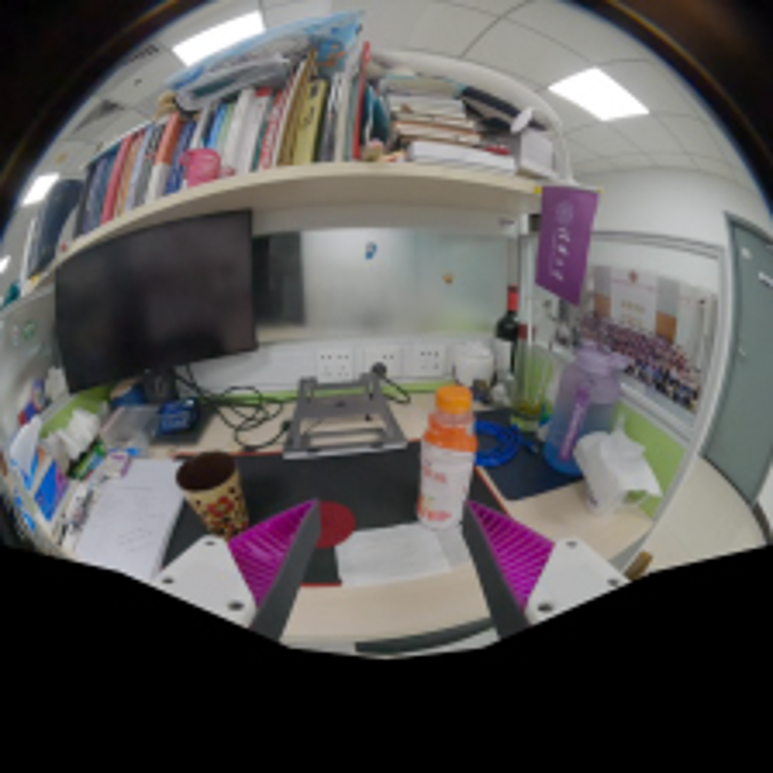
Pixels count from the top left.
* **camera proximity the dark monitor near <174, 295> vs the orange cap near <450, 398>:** orange cap
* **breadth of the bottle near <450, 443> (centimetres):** 5.7
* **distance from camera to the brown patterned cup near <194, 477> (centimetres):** 33.3
